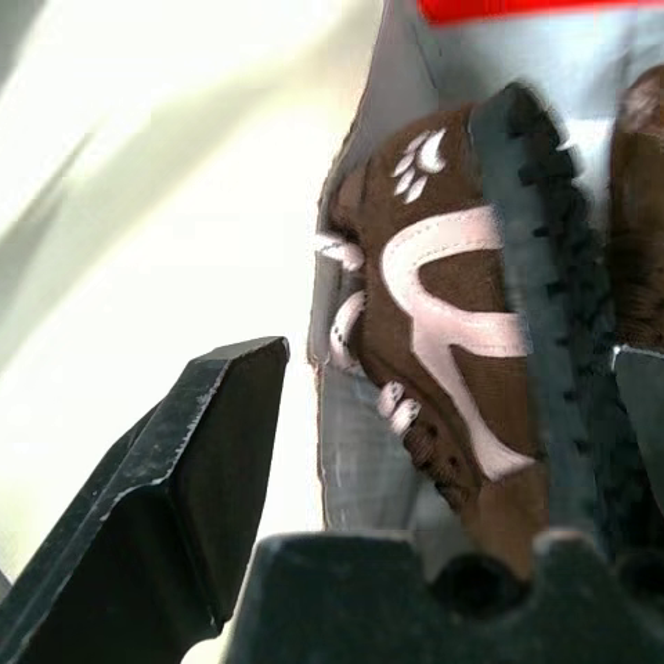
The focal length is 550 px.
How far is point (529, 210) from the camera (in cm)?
12.3
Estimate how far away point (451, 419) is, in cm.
14.5
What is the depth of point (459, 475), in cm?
14.6
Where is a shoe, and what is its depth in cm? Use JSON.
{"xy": [448, 220], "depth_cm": 13.2}
